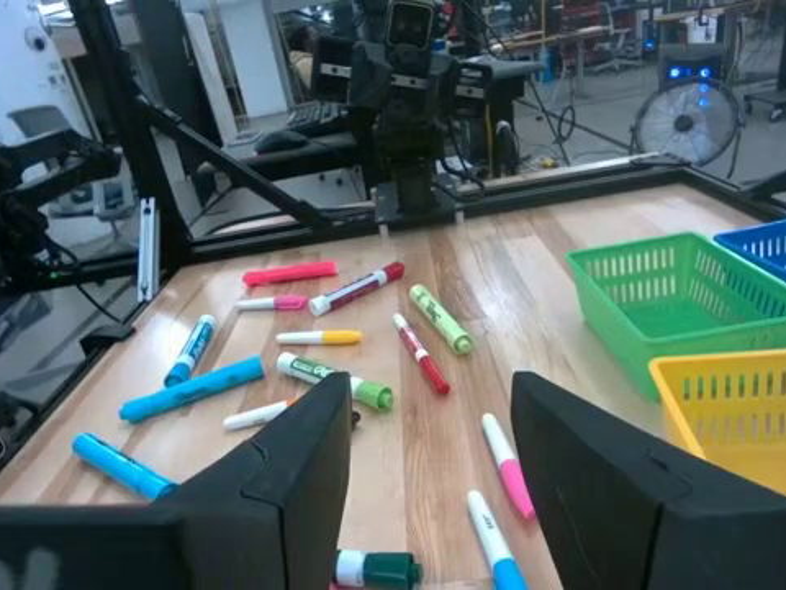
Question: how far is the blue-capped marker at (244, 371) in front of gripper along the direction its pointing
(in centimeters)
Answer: approx. 31.0 cm

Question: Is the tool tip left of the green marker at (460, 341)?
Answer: yes

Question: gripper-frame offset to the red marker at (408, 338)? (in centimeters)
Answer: right 1.4 cm / down 14.0 cm / forward 32.8 cm

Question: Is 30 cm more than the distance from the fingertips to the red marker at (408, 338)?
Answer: no

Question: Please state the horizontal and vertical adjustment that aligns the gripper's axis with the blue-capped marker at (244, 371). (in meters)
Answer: left 0.127 m / down 0.163 m

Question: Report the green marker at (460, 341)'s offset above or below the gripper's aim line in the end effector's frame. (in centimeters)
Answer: down 13.3 cm

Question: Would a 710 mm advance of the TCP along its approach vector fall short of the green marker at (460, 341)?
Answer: no

